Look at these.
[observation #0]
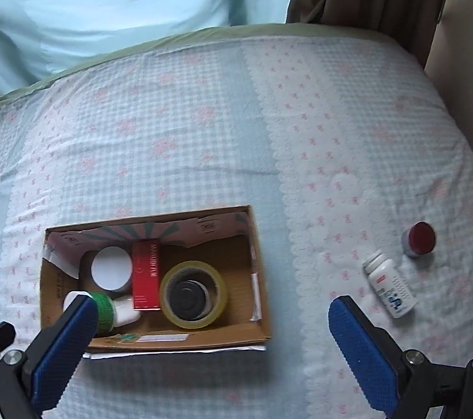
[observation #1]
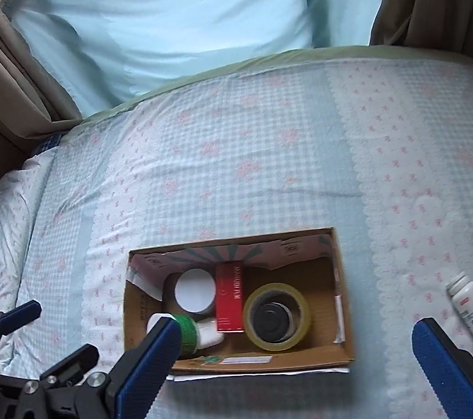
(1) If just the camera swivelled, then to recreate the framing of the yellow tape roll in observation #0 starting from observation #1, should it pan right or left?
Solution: Right
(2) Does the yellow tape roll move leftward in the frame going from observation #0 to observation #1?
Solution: No
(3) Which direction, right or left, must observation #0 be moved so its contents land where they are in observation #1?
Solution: Right
